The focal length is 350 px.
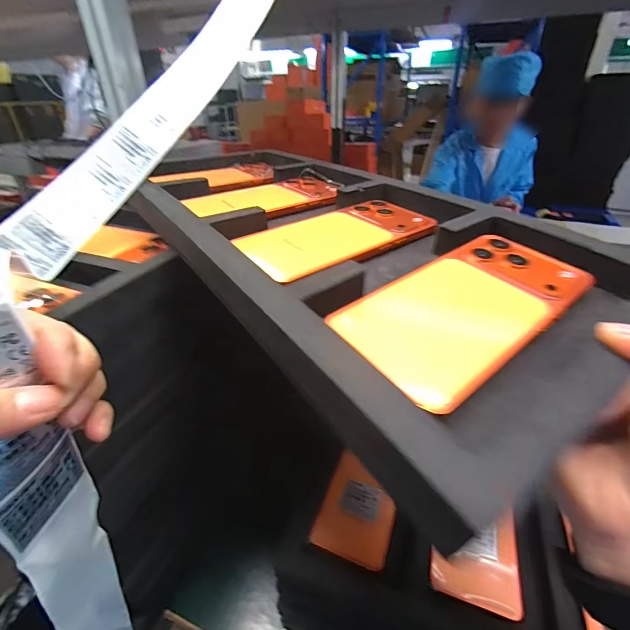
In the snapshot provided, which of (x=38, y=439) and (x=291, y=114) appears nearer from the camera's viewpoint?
(x=38, y=439)

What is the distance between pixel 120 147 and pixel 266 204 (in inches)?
5.52

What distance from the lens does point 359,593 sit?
13.03 inches

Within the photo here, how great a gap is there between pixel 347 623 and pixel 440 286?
1.106ft

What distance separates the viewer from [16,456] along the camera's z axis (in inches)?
5.48

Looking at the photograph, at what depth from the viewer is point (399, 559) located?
0.33m

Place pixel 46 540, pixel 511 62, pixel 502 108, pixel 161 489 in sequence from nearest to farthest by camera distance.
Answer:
pixel 46 540 → pixel 161 489 → pixel 511 62 → pixel 502 108

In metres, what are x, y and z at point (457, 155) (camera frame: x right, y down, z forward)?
(0.571, -0.643, 1.400)

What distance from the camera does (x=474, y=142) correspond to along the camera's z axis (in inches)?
55.00

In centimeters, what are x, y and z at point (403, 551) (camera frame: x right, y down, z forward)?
(8.5, 22.8, 33.6)

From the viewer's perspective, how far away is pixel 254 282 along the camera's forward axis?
0.19m

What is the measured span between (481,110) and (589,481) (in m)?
1.55

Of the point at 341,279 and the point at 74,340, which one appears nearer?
the point at 74,340

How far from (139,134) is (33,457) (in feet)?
0.96

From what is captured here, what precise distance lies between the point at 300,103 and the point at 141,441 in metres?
1.50

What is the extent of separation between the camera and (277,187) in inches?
14.39

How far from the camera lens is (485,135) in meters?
1.38

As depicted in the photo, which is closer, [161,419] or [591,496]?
[591,496]

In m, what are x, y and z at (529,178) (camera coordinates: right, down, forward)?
(0.963, -0.612, 1.561)

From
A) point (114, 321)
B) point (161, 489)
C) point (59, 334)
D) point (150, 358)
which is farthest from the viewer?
point (161, 489)

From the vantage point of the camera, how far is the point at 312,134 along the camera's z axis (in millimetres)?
1441

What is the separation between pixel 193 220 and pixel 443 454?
0.23 meters

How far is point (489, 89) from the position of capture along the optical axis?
125.1 cm
